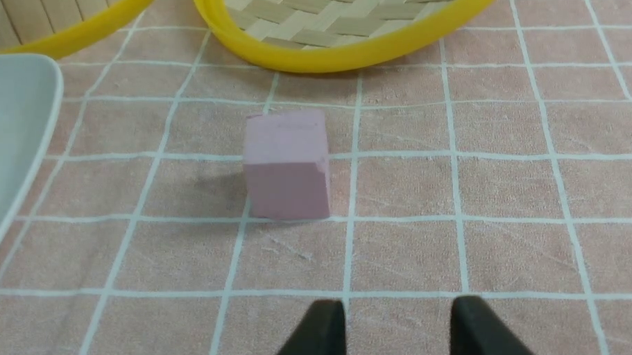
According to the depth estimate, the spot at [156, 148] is 0.329m from the camera.
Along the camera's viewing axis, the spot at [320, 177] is 0.265m out.
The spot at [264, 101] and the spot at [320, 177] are 0.100m apart.
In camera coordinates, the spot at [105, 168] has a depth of 0.322m.
